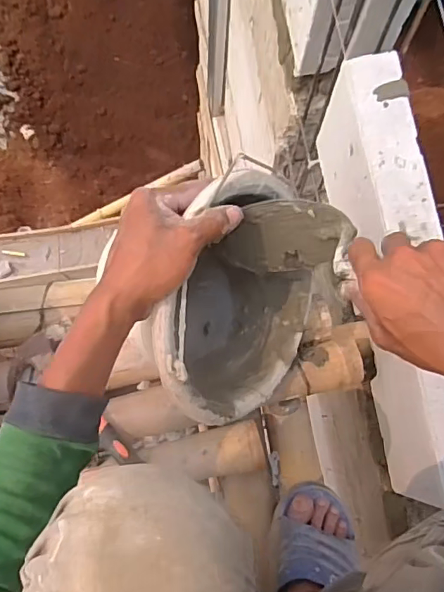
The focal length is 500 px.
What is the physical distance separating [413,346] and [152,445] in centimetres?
39.1

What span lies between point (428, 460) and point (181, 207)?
0.440 meters

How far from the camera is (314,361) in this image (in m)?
0.645

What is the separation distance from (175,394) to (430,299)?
23.6 centimetres

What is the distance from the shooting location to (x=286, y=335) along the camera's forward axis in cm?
61.1

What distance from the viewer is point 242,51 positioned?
1.371 meters

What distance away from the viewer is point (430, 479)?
1.972 ft

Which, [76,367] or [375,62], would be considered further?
[375,62]

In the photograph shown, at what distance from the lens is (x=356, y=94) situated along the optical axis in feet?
2.301

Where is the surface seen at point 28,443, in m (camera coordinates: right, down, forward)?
(-0.139, 0.112, 0.350)

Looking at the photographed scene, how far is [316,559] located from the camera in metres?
0.586

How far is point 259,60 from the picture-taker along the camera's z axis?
119.6 centimetres

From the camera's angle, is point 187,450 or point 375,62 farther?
point 375,62

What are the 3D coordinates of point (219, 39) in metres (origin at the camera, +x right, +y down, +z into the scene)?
(-0.002, -0.698, 1.566)

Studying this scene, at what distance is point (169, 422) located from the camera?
0.634 m

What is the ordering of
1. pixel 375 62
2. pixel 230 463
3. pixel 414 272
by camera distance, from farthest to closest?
1. pixel 375 62
2. pixel 230 463
3. pixel 414 272

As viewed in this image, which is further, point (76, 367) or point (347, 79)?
point (347, 79)

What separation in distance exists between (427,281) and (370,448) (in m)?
0.564

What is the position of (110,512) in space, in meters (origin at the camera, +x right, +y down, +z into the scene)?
(-0.058, 0.117, 0.246)

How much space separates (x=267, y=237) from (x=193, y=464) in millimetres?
297

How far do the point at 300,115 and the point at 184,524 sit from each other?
2.977 ft

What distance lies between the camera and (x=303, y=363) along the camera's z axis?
25.49 inches

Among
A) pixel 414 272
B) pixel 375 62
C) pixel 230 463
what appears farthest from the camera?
pixel 375 62
